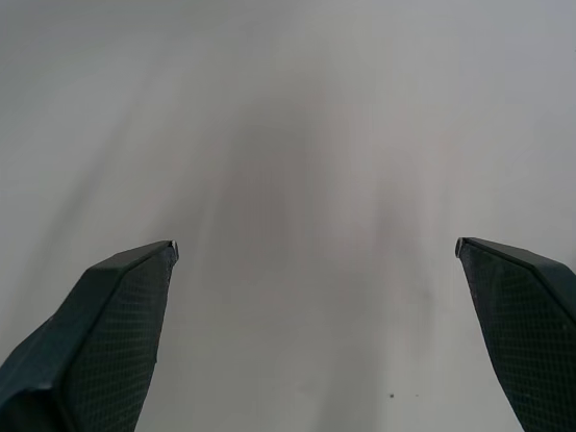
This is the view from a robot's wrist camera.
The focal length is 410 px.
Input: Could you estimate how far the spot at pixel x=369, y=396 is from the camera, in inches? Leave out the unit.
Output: 5.0
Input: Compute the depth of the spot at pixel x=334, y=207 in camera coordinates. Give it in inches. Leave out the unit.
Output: 6.7
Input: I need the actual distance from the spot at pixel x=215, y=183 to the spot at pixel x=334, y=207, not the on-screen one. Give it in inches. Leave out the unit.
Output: 2.0
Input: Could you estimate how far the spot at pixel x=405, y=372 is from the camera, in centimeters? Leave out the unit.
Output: 13.0
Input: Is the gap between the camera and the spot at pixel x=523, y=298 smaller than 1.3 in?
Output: Nope.
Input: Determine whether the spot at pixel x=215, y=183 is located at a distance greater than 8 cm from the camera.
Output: Yep.
